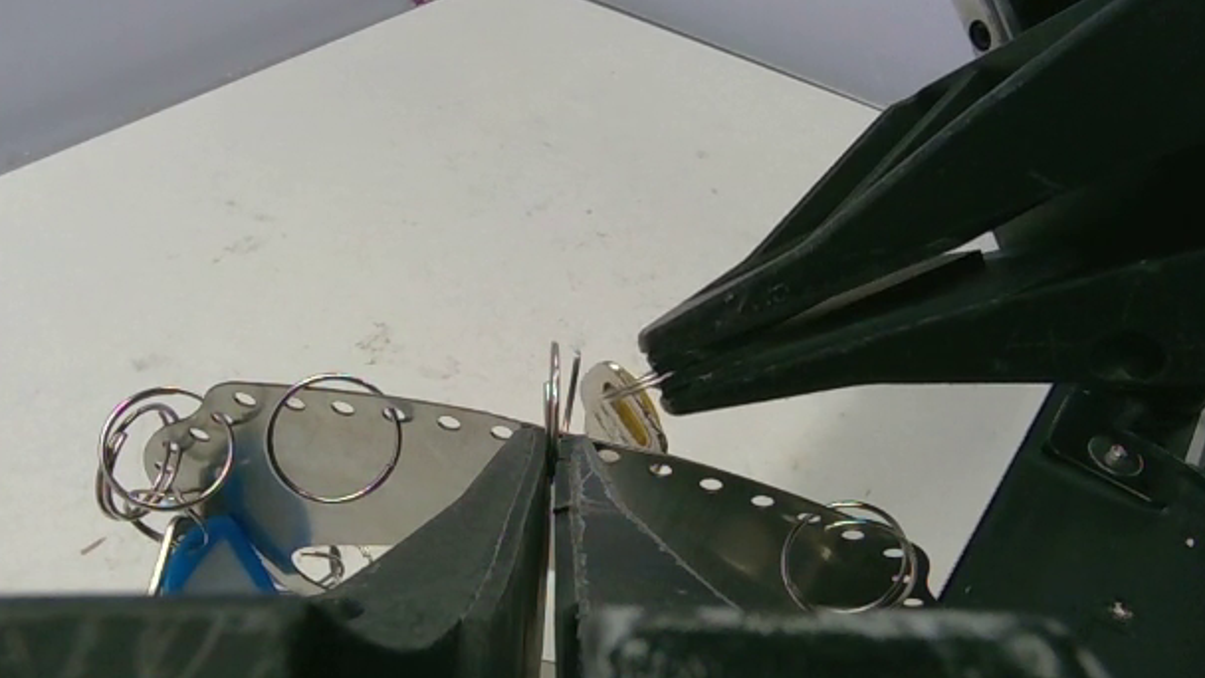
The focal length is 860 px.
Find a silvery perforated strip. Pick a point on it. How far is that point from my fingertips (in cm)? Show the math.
Where the fingertips would meet: at (554, 449), depth ≈ 14.9 cm
Silvery perforated strip: at (333, 449), depth ≈ 15.1 cm
Ahead = object depth − fingertip depth = 15.1 − 14.9 = 0.2 cm
Right of the fingertips ≈ -3.9 cm
Down from the fingertips ≈ 0.0 cm
Distance = √(ahead² + right² + down²) = √(0.2² + (-3.9)² + 0.0²) = 3.9 cm
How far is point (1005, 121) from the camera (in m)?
0.115
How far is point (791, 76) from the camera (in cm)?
83.7
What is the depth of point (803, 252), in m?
0.139
